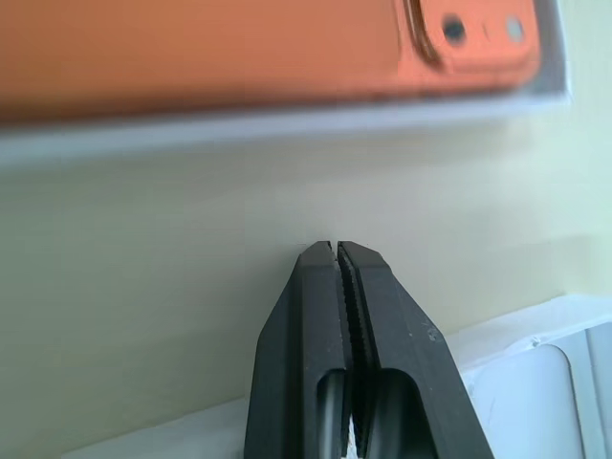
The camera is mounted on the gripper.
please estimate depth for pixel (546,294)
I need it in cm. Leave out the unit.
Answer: 12.0
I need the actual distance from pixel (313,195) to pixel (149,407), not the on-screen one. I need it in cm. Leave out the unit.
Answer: 6.4
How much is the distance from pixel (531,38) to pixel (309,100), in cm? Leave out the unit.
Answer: 6.5
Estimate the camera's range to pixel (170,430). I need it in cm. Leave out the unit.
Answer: 8.4
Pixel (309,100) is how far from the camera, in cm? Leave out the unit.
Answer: 8.5
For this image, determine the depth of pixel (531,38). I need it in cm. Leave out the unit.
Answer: 10.0
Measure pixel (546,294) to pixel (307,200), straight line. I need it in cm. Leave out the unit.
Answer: 8.5
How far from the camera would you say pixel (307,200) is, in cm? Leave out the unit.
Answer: 10.0
